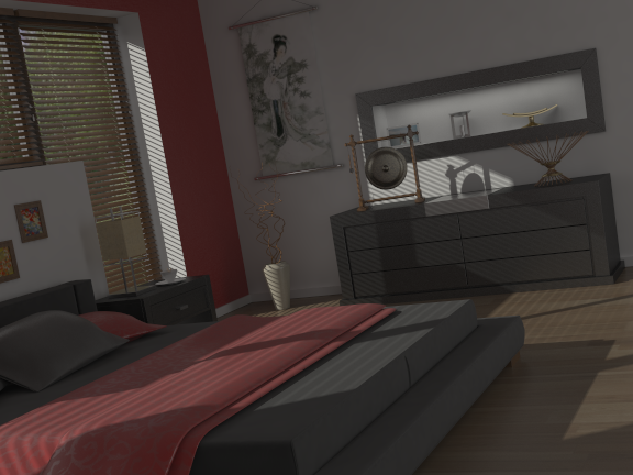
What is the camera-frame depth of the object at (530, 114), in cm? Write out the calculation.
Opposite edges: (503, 114), (557, 104)
Real size across the view ~ 35.6 cm
Size in pixels = sqrt((557 - 503)**2 + (114 - 104)**2) = 55 px
Focal length ~ 970 px
Distance from the camera = focal length * real size / size in pixels = 970 * 35.6 / 55 = 627.9 cm
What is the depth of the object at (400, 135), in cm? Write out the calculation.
Opposite edges: (388, 135), (419, 135)
Real size across the view ~ 21.1 cm
Size in pixels = 419 - 388 = 31 px
Distance from the camera = focal length * real size / size in pixels = 970 * 21.1 / 31 = 660.2 cm
